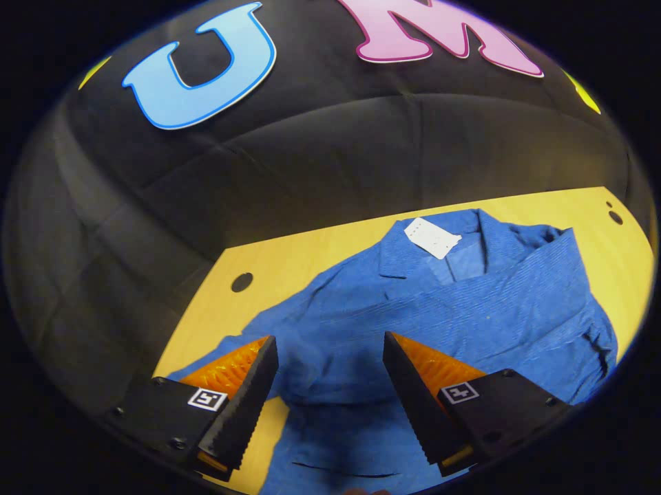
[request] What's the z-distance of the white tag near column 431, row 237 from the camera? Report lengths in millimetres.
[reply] 303 millimetres.
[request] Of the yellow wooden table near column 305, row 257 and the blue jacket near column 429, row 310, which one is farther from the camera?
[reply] The yellow wooden table.
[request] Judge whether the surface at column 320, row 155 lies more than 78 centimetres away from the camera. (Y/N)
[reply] N.
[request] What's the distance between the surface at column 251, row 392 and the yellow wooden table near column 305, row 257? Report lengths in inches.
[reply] 12.4 inches.
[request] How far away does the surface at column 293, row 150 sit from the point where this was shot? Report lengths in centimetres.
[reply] 32.2 centimetres.
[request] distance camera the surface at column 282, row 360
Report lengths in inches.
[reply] 8.7 inches.
